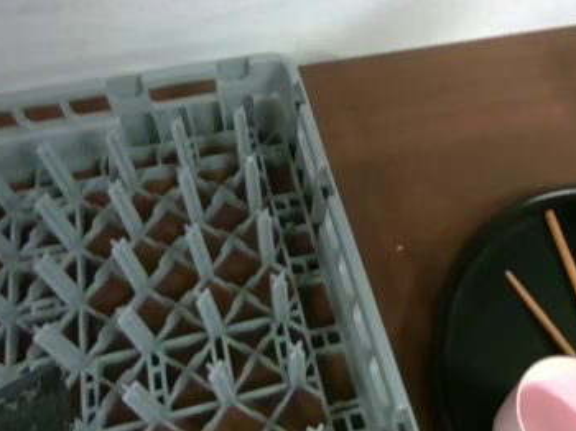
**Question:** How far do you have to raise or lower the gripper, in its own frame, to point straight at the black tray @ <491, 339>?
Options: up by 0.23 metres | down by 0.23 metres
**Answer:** down by 0.23 metres

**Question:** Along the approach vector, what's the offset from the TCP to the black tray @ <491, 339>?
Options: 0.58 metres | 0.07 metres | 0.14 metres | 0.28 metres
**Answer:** 0.28 metres

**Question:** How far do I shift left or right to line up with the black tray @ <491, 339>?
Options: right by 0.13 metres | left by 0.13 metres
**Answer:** right by 0.13 metres

